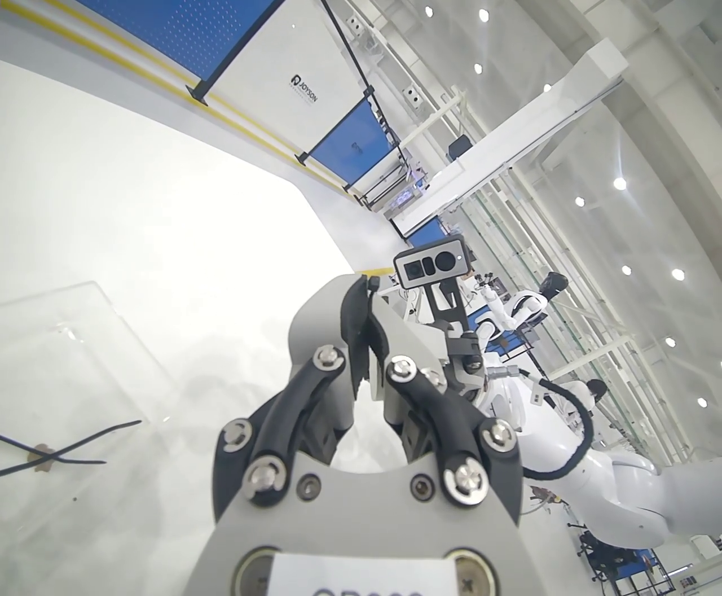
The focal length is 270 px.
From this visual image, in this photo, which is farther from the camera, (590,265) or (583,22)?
(590,265)

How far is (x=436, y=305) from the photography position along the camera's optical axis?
290mm

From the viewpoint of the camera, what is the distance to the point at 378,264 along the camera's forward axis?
3654mm

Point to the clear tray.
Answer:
[84,350]

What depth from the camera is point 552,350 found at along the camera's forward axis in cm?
540.1

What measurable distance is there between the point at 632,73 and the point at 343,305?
4702mm

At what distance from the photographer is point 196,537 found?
0.156 m

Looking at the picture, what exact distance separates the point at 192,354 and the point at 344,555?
0.221 m

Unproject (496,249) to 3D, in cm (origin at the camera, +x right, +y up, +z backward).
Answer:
(272.5, 101.6, -567.7)

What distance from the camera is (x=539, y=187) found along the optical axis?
512.3 centimetres

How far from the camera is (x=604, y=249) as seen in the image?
464.3 cm

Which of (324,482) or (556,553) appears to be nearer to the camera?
(324,482)

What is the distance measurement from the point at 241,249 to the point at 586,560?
573.5cm

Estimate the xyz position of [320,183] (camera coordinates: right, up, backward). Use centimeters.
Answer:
(-64.0, 154.3, -361.9)

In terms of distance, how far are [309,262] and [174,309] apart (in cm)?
29.6

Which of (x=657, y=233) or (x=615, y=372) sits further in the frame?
(x=615, y=372)

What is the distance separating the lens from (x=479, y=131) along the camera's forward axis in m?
4.919

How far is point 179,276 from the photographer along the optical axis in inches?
9.98
